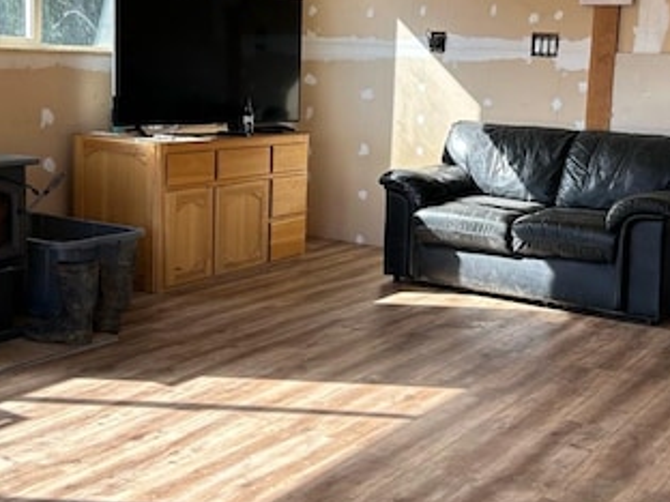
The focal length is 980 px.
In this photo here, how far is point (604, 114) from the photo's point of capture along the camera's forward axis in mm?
5469

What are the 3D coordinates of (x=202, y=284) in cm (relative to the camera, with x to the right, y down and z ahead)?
(-70, 17, 527)

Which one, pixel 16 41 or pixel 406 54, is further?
pixel 406 54

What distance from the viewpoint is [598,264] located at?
468 cm

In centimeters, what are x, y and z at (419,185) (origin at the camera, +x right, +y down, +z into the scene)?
(46, -35, 525)

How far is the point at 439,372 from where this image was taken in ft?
12.9

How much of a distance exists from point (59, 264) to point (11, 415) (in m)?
0.84

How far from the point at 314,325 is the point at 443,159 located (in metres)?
1.81

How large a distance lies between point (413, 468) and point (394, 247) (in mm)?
2444

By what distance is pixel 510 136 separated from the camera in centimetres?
553

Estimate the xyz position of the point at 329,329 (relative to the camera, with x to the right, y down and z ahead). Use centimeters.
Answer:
(-2, 35, 449)

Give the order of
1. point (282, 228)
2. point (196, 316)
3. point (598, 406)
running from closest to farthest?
point (598, 406) → point (196, 316) → point (282, 228)

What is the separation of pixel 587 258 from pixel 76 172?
267 cm

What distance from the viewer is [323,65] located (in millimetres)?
6463

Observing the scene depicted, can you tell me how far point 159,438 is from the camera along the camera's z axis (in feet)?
10.5

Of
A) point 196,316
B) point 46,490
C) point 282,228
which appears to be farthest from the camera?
point 282,228

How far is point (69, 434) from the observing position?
322 cm

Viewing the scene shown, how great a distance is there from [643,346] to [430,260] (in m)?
1.30

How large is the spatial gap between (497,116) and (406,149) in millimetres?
659

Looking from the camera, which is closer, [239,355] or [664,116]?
[239,355]

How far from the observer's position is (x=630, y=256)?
4.62m

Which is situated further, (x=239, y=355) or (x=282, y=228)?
(x=282, y=228)

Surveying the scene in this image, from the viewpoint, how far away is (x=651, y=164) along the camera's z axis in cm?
503
